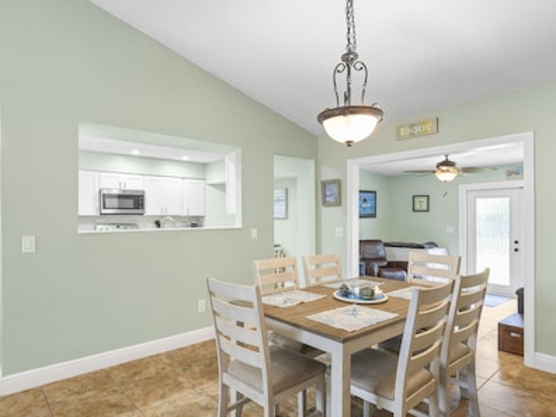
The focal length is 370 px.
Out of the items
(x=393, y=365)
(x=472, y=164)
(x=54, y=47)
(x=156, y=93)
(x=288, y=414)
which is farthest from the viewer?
(x=472, y=164)

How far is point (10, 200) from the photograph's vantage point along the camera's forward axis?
102 inches

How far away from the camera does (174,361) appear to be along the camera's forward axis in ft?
10.2

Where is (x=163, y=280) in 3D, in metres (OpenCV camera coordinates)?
(-1.07, 0.67, 3.37)

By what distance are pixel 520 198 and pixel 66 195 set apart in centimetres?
613

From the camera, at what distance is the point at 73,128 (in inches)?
114

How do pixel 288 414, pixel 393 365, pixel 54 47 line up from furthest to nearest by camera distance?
pixel 54 47
pixel 288 414
pixel 393 365

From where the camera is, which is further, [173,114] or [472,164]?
[472,164]

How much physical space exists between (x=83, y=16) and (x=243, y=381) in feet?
9.84

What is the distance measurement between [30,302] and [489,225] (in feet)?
21.0

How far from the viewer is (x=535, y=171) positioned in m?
3.07

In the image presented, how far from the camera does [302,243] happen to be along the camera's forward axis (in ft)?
20.0

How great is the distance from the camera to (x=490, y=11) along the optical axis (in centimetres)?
243

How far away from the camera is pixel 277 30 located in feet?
9.66

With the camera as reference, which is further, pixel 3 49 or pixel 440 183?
pixel 440 183

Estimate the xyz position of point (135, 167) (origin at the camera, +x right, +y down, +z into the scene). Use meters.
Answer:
(-2.31, -0.65, 5.91)

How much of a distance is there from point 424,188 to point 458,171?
246 centimetres

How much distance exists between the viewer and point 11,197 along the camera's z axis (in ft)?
8.49

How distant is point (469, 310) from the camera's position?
6.70ft

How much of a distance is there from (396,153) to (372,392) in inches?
109

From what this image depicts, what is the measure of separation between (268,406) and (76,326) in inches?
77.0

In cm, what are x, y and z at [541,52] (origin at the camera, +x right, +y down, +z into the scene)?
(186, -110, 270)

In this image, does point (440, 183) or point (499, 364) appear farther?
point (440, 183)
